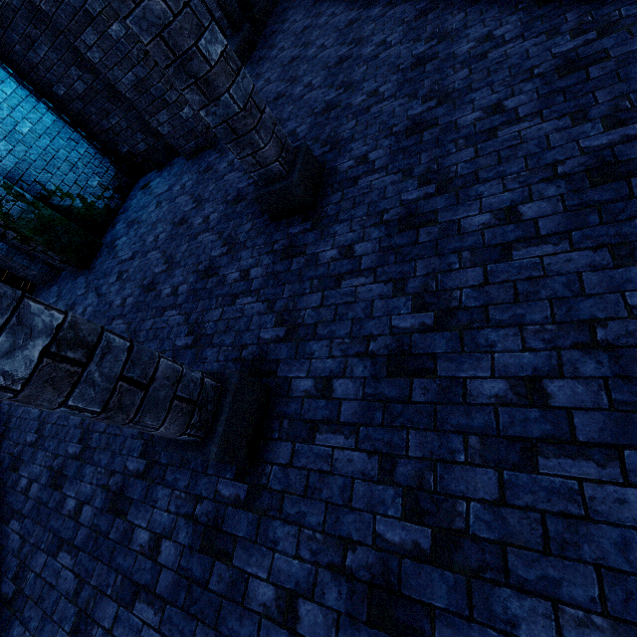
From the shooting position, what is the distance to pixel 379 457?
2.27 meters

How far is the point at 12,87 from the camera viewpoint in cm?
704

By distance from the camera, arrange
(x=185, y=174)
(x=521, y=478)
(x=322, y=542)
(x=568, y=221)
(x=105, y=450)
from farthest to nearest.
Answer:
1. (x=185, y=174)
2. (x=105, y=450)
3. (x=568, y=221)
4. (x=322, y=542)
5. (x=521, y=478)

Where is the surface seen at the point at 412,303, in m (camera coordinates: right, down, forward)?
(0.81, -0.13, 2.73)

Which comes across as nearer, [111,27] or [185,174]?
[111,27]

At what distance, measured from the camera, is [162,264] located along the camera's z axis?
5.68 meters

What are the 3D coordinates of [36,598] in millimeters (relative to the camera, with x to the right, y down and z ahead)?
(-2950, 2929, 3330)

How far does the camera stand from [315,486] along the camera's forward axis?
240cm

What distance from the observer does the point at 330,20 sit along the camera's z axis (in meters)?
7.35

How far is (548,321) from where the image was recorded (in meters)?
2.13

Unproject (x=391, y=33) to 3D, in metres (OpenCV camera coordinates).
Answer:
(1.24, -4.85, 5.42)

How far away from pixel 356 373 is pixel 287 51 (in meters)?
8.91

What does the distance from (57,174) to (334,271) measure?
8.21 metres

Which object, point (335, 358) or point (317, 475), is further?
point (335, 358)

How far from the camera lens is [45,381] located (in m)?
1.66

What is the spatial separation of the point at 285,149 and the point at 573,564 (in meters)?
4.25

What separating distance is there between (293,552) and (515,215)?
3114 mm

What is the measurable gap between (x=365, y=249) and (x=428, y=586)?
2.70m

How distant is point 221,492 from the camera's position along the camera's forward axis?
2801mm

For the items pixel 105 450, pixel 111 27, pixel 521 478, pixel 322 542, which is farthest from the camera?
pixel 111 27

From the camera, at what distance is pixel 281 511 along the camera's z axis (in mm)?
2447

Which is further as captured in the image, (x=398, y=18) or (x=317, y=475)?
(x=398, y=18)

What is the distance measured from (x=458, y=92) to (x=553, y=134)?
1.49m
